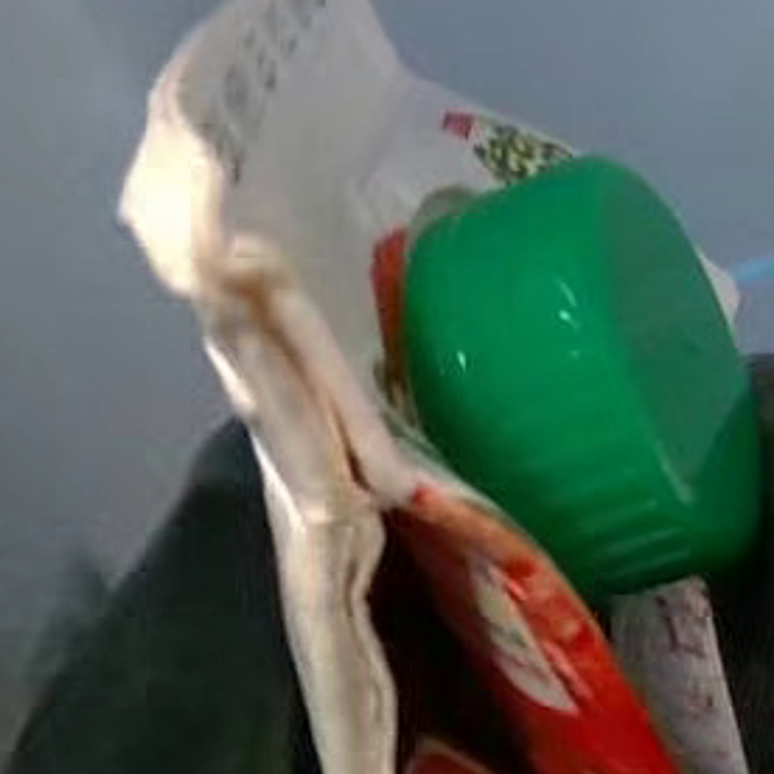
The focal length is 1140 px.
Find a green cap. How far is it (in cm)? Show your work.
Location: (579, 385)
Endpoints: (501, 191), (658, 581)
Apparent size = √((658 - 501)² + (581 - 191)²) = 420 px
True size ≈ 2.7 cm
Depth = focal length · true size / apparent size = 1140 · 2.7 / 420 = 7.3 cm
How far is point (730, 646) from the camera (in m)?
0.077
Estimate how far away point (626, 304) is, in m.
0.071
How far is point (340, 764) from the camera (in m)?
0.062
